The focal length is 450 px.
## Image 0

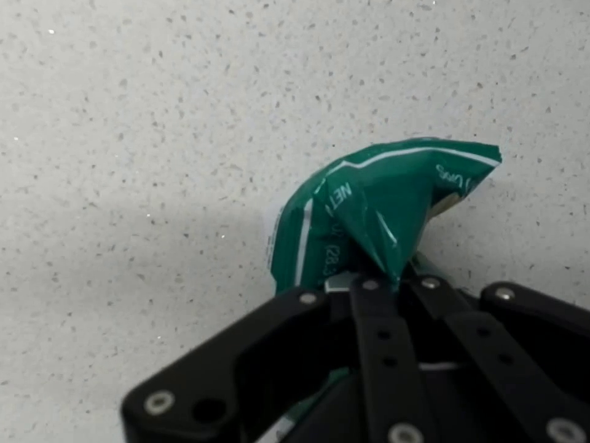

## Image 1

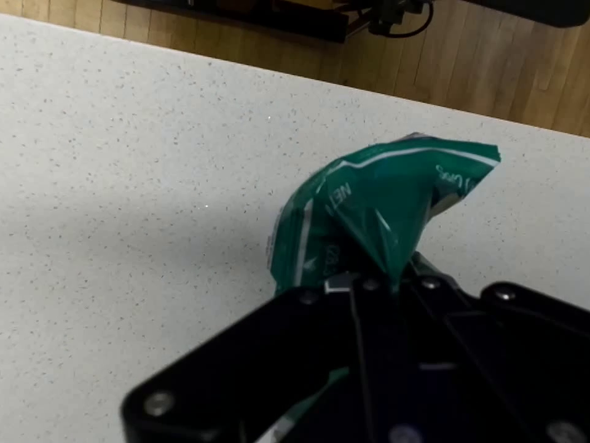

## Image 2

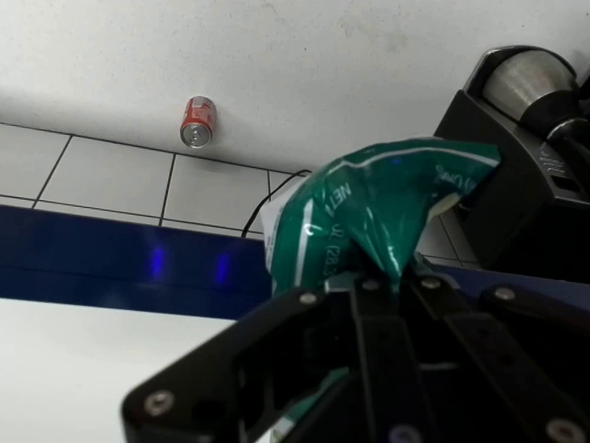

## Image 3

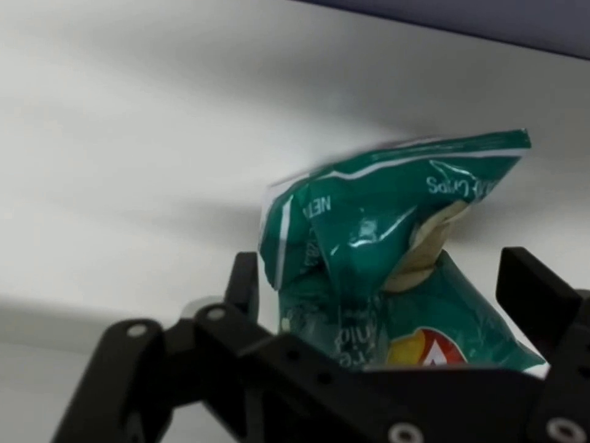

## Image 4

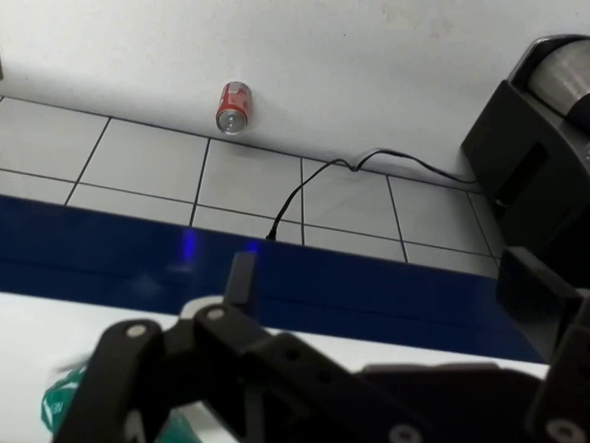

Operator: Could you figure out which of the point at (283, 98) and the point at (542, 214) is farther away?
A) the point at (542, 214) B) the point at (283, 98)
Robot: B
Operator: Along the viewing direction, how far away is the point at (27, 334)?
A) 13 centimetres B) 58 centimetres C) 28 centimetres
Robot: C
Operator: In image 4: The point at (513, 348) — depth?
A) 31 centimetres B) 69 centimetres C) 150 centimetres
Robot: A
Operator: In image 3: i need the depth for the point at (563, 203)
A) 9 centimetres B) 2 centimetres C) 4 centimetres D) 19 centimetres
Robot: D
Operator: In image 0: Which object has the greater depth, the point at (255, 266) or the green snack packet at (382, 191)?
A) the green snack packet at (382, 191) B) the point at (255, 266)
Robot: B
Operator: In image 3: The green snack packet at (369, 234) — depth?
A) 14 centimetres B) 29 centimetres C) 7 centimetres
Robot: A
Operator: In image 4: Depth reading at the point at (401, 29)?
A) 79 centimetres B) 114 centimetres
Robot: A
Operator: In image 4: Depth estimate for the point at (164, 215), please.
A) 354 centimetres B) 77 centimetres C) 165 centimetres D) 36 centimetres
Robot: B
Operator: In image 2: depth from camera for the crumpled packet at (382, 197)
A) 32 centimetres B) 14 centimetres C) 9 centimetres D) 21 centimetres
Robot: B
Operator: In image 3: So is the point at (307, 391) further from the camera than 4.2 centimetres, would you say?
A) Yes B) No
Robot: A
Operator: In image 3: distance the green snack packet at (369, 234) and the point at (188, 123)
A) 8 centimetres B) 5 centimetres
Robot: A
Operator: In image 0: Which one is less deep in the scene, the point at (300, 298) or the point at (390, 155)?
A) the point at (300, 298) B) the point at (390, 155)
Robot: A
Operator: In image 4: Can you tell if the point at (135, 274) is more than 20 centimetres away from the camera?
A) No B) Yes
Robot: B
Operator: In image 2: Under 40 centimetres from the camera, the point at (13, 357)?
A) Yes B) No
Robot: A
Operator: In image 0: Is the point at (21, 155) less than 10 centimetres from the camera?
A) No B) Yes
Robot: A
